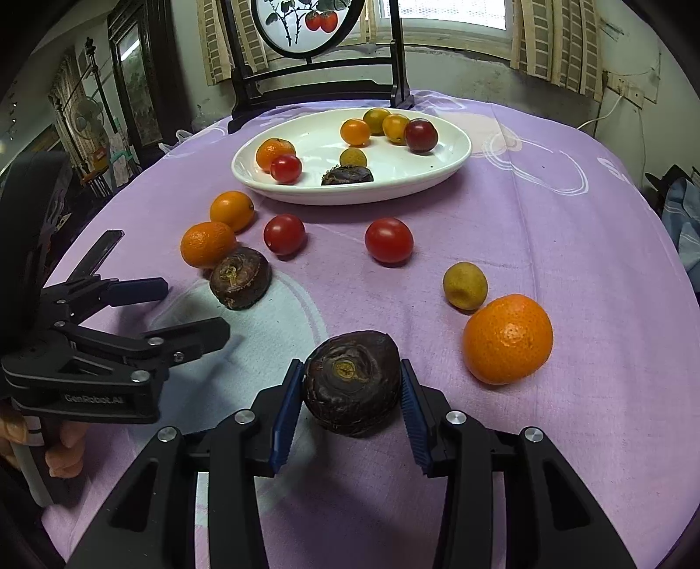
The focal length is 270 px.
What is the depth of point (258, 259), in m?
0.167
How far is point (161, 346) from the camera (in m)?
0.093
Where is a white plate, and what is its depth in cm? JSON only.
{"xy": [312, 131], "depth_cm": 32.4}
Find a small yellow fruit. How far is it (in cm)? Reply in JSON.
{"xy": [465, 285], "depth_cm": 13.6}
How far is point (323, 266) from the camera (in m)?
0.181
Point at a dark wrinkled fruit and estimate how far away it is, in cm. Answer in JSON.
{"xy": [351, 374], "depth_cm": 10.6}
